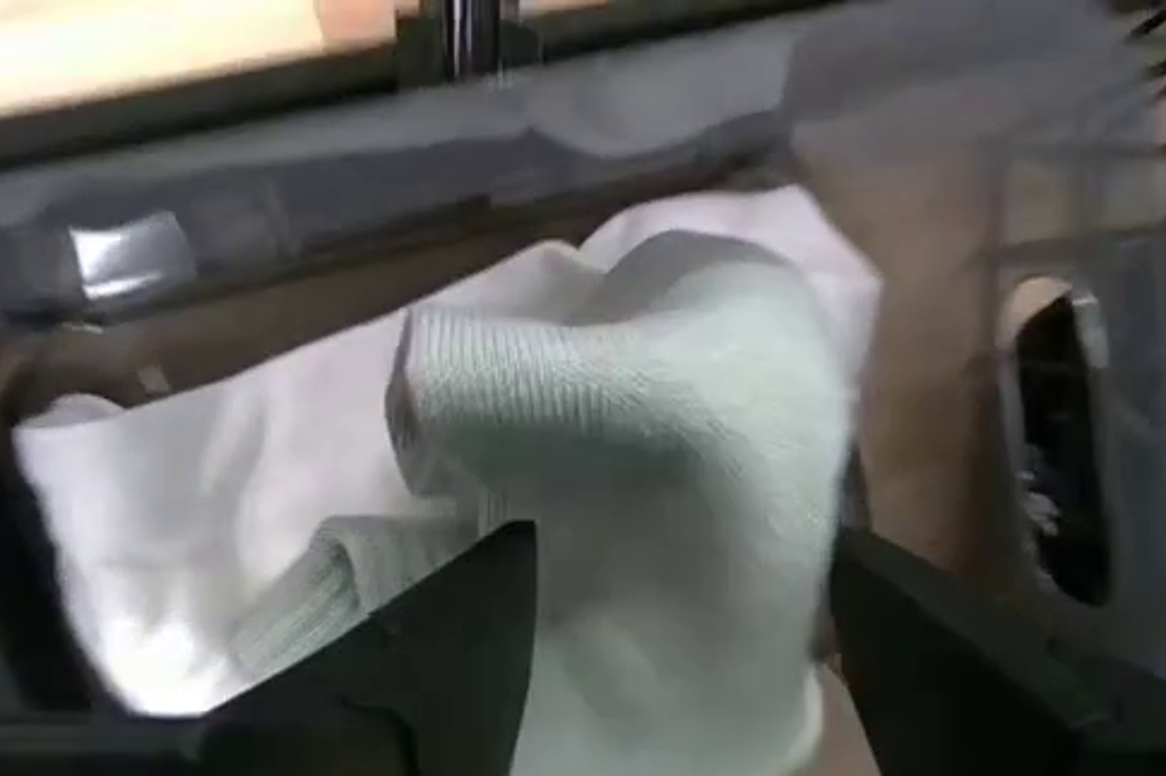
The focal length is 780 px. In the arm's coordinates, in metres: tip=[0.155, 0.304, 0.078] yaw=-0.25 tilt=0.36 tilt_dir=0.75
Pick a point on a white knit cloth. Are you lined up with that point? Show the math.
White knit cloth: pixel (659, 457)
Going straight down, the gripper lands at: (688, 573)
Error right in the image ≈ -0.005 m
Error up in the image ≈ 0.016 m
Image right, in the arm's axes = (cos(yaw), sin(yaw)) = (cos(-0.25), sin(-0.25)) = (0.969, -0.247)
Image up, in the arm's axes = (-sin(yaw), cos(yaw)) = (0.247, 0.969)
Move = error right × image right + error up × image up = -0.005 × (0.969, -0.247) + 0.016 × (0.247, 0.969) = (-0.001, 0.017) m
New position = tip + move = (0.155, 0.304) + (-0.001, 0.017) = (0.154, 0.321) m
Distance to move = √((-0.001)² + 0.017²) = 0.017 m
Lined up (within 0.02 m)? 0.017 < 0.02, so yes
